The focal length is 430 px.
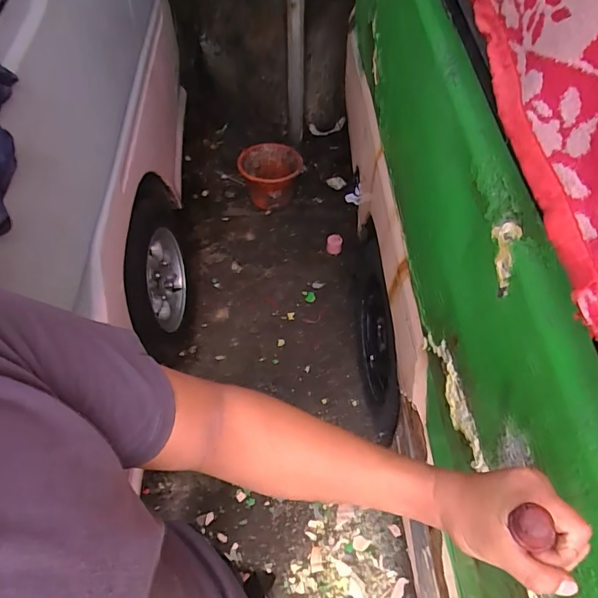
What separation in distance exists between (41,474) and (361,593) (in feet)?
3.899

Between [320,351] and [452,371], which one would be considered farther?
[320,351]

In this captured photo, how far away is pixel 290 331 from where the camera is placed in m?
1.540

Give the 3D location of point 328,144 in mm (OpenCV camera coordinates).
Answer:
(129, -691, 1930)

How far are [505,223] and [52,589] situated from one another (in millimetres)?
473

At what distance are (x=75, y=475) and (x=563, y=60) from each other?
0.463 metres

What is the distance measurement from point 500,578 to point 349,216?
56.90 inches

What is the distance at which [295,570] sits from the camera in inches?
46.02

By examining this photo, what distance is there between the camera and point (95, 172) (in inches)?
48.36

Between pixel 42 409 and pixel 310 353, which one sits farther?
pixel 310 353

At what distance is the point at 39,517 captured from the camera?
0.187 meters

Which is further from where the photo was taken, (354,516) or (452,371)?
(354,516)

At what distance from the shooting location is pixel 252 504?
1.247 meters

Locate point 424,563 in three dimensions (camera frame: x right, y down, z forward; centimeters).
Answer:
(21.6, 45.7, 76.3)

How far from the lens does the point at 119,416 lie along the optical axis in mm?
282

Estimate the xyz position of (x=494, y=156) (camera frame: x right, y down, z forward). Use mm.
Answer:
(218, -159, 487)

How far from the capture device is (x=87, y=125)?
1190 millimetres

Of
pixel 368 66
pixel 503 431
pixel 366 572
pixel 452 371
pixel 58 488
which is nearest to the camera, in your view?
pixel 58 488

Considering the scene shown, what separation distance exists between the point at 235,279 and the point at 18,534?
148.9 cm

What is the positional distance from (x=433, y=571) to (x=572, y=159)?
67.0 centimetres

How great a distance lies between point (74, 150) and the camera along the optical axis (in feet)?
3.953

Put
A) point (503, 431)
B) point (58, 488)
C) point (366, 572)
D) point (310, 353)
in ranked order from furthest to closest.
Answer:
point (310, 353), point (366, 572), point (503, 431), point (58, 488)

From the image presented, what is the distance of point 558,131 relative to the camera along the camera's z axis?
14.57 inches
